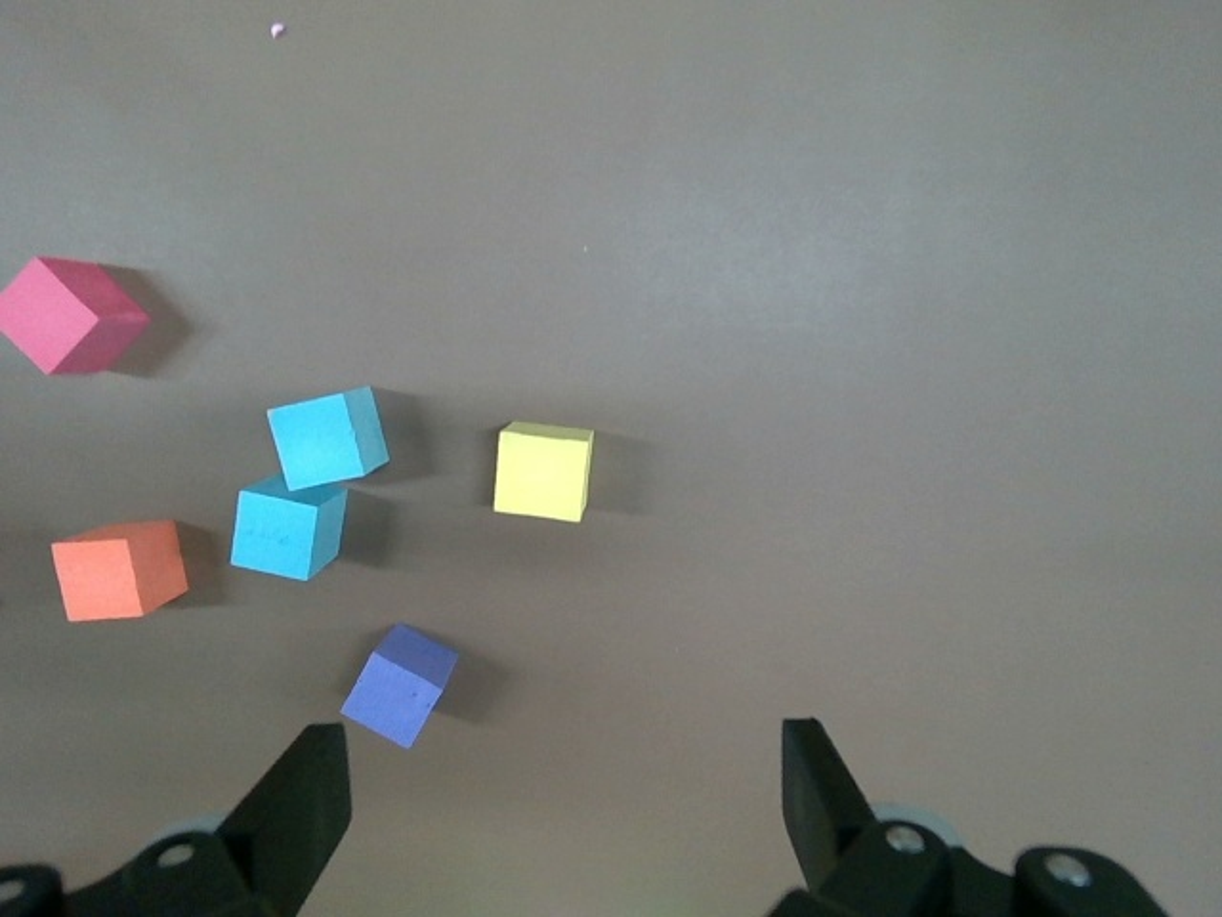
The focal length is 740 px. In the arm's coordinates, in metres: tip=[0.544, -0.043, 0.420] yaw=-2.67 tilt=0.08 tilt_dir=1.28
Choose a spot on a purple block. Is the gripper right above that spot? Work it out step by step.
Purple block: pixel (405, 677)
Going straight down, the gripper lands at: (625, 445)
Gap right in the picture ≈ -0.166 m
Gap up in the picture ≈ -0.168 m
Picture right, in the arm's axes = (cos(yaw), sin(yaw)) = (cos(-2.67), sin(-2.67)) = (-0.891, -0.454)
Picture up, in the arm's axes = (-sin(yaw), cos(yaw)) = (0.454, -0.891)
Move = gap right · picture right + gap up · picture up = -0.166 · (-0.891, -0.454) + (-0.168) · (0.454, -0.891) = (0.072, 0.225) m
New position = tip + move = (0.544, -0.043) + (0.072, 0.225) = (0.616, 0.182) m
Distance to move = √(0.072² + 0.225²) = 0.236 m
Lined up (within 0.02 m)? 0.236 ≥ 0.02, so no
